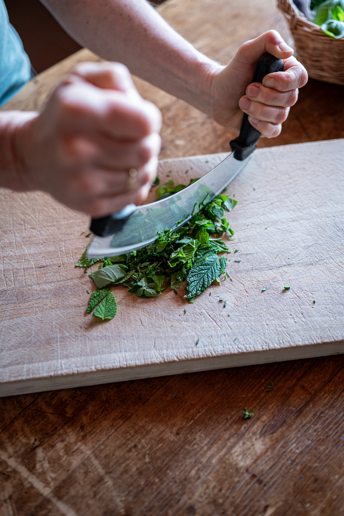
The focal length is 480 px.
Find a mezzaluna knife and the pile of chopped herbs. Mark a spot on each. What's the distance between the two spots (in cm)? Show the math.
Mezzaluna knife: at (181, 202), depth ≈ 49.7 cm
Pile of chopped herbs: at (166, 260), depth ≈ 48.4 cm
Gap in the image plane ≈ 6.1 cm
Depth gap = 49.7 − 48.4 = 1.3 cm
Total distance = √(gap in the image plane² + depth gap²) = √(6.1² + 1.3²) = 6.2 cm
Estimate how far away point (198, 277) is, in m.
0.473
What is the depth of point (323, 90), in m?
0.676
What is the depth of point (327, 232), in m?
0.510
